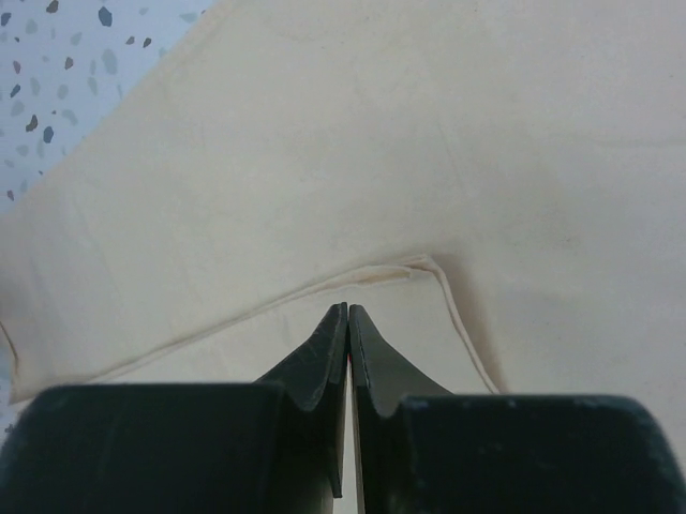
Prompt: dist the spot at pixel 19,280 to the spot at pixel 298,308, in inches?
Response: 12in

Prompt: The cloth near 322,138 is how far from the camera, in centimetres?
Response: 25cm

